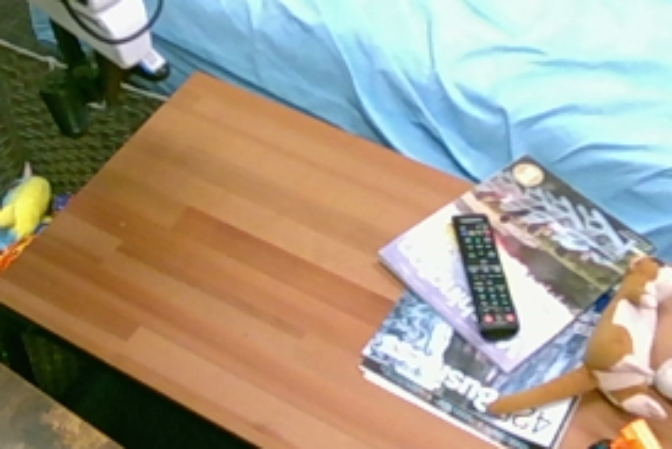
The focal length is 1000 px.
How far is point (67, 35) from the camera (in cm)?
112.9
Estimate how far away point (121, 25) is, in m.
0.995
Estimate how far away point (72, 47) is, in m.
1.140
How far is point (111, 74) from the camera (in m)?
1.104
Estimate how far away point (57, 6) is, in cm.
108.2
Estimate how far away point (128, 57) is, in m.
1.023
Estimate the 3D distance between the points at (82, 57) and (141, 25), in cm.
16.6
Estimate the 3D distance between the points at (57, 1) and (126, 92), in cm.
13.4
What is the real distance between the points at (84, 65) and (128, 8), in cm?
18.4
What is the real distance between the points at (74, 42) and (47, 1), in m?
0.061
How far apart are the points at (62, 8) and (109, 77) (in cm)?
9.1
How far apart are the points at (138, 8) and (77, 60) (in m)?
0.175
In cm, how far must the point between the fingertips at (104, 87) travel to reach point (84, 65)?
3.4
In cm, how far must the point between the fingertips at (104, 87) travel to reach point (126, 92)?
3.6
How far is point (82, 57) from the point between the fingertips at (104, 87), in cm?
4.3
